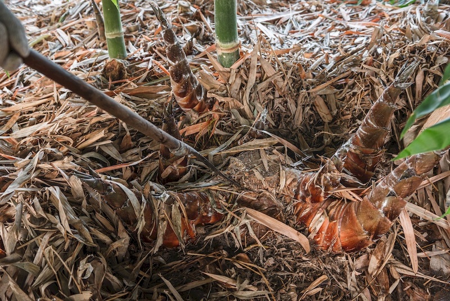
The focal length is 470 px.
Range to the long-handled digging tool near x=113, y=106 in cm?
It's 98 centimeters away.
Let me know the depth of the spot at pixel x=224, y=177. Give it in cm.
The depth is 142 centimeters.
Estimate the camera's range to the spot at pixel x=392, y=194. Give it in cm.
The depth is 126 centimeters.
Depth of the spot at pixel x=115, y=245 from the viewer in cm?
It's roughly 133 centimeters from the lens.
